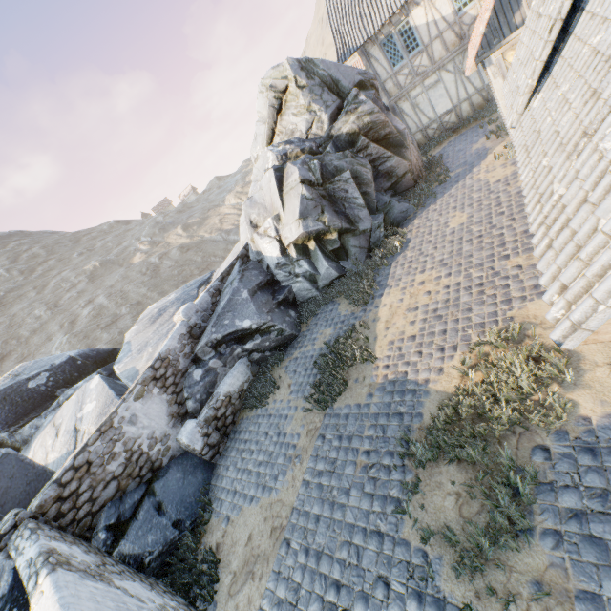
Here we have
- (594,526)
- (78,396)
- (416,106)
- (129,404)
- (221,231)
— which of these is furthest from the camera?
(221,231)

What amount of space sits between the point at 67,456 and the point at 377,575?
10019mm

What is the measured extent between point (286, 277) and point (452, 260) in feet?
20.1

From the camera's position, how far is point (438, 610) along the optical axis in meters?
3.67

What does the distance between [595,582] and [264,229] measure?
11837 mm

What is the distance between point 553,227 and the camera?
2.41m

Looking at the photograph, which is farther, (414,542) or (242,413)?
(242,413)

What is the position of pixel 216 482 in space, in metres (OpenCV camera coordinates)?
(-2.35, 4.66, 8.03)

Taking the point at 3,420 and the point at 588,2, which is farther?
the point at 3,420

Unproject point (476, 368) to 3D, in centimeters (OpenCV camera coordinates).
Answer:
(308, 112, 548)

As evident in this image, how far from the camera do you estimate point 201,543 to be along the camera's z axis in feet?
22.5

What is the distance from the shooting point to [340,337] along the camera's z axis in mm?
8719

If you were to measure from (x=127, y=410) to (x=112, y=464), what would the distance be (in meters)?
1.29

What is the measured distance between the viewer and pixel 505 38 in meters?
8.45

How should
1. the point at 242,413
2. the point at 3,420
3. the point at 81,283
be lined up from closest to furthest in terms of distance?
the point at 242,413 → the point at 3,420 → the point at 81,283

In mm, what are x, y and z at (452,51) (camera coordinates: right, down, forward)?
(6563, -11321, 13594)

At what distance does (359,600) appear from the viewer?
4.25 meters

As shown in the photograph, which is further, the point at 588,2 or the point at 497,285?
the point at 497,285

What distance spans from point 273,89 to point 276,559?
15.6m

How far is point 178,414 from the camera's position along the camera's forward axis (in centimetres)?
909

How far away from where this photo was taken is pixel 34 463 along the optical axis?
8656mm

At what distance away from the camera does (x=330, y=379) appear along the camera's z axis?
25.3ft

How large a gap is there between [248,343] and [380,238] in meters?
6.14
